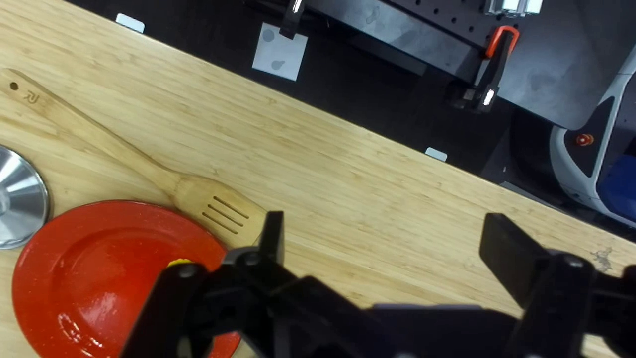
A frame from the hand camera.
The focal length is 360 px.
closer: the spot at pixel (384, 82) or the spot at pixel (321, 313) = the spot at pixel (321, 313)
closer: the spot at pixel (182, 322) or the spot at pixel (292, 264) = the spot at pixel (182, 322)
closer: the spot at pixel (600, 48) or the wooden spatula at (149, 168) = the wooden spatula at (149, 168)
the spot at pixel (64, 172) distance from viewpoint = 392 millimetres
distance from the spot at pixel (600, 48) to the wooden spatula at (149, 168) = 596 millimetres
